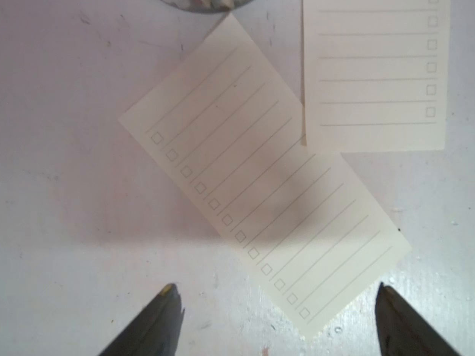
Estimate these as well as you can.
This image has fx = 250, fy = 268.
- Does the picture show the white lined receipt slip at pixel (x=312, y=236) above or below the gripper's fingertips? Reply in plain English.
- The white lined receipt slip at pixel (x=312, y=236) appears above the gripper's fingertips in the picture.
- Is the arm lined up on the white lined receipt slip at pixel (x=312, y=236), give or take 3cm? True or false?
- True
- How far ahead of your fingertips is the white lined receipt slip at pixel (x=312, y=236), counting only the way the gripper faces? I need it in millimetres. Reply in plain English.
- Ignoring sideways offset, the white lined receipt slip at pixel (x=312, y=236) is ahead of the fingertips along the tool axis by 36mm.
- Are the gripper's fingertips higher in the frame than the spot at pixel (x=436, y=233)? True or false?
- False.
